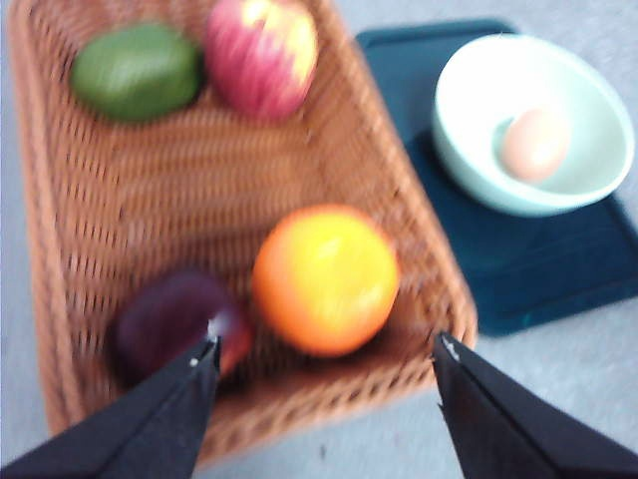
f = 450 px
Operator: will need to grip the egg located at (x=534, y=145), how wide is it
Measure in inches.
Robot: Around 1.9 inches
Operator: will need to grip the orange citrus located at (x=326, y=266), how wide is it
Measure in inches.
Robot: Around 2.9 inches
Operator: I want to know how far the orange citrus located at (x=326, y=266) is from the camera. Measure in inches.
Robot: Around 8.7 inches
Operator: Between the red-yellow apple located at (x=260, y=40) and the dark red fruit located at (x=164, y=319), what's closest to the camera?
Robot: The dark red fruit
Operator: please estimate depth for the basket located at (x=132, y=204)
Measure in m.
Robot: Around 0.279 metres
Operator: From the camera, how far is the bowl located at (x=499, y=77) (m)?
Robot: Around 0.353 metres
